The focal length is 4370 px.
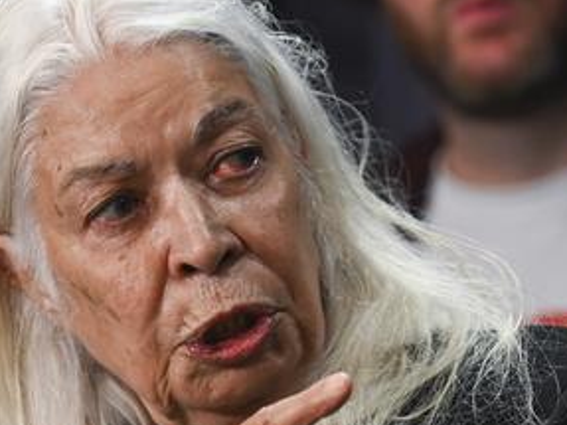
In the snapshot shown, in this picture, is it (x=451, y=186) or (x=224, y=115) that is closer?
(x=224, y=115)

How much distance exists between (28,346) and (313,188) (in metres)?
0.38

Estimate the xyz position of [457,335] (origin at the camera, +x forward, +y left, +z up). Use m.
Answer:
(4.46, -0.18, -0.12)

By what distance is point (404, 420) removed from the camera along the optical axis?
4.27 m

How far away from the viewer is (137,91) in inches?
171

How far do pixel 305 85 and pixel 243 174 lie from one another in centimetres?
24

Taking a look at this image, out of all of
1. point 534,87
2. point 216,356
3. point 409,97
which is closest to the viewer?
point 216,356

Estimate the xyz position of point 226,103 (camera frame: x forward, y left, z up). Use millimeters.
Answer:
(4390, 58, 109)

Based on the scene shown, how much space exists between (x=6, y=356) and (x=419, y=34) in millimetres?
2053

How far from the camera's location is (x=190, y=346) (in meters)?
4.31

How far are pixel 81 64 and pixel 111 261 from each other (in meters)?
0.20

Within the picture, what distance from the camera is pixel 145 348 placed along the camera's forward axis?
14.4 ft

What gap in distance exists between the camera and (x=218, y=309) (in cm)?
428

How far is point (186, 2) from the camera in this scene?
4.46 meters

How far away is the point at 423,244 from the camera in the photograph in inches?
189

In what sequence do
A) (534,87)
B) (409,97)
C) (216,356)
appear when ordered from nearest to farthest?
(216,356) < (534,87) < (409,97)

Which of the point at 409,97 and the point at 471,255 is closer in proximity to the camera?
the point at 471,255

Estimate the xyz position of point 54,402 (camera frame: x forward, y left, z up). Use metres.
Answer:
(4.65, 0.24, -0.20)

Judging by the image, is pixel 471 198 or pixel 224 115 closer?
pixel 224 115

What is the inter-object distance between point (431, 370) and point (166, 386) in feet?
0.87

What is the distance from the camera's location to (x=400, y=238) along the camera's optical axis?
476 centimetres

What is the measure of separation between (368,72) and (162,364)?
11.5 feet

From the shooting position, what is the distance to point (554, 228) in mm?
6310
